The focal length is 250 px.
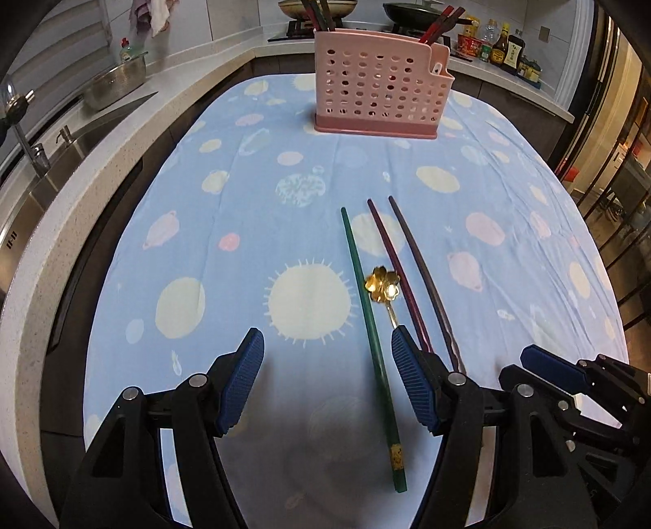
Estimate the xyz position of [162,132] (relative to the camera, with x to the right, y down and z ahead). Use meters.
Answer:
(-0.267, -0.216, 0.303)

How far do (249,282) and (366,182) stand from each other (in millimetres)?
155

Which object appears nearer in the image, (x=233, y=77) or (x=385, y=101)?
(x=385, y=101)

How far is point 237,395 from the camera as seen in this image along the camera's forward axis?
0.080m

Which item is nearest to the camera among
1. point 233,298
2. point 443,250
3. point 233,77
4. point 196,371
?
point 196,371

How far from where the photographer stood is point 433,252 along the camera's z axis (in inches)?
8.07

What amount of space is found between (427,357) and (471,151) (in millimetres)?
345

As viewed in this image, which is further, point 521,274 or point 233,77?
point 233,77

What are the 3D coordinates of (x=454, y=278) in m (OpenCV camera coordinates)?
(0.108, 0.012, 0.192)

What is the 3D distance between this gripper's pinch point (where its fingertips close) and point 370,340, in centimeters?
5.0

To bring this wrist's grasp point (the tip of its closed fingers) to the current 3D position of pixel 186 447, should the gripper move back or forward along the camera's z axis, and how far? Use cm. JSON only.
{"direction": "back", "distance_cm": 8.6}

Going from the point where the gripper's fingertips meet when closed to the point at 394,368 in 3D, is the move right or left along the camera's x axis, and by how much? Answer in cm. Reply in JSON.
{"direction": "right", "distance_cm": 4.6}

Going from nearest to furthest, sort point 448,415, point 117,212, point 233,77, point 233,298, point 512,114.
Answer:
point 448,415 < point 233,298 < point 117,212 < point 233,77 < point 512,114

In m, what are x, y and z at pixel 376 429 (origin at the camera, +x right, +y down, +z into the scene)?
(0.032, 0.107, 0.133)

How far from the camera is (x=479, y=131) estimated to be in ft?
1.132

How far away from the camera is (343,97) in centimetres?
26.2

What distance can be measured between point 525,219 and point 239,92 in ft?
1.779

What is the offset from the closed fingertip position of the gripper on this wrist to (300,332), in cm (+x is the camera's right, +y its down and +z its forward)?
(-1.8, 1.3, 3.8)

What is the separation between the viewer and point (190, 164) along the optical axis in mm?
270

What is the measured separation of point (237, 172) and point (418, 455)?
31.2cm

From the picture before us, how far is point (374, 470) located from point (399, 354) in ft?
0.300

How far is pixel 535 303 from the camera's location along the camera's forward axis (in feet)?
0.581

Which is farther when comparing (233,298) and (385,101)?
(385,101)

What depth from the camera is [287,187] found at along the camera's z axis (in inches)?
9.57

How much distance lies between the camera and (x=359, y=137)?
301 mm

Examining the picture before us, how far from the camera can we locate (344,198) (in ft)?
0.775

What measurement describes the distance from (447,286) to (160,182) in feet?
1.116
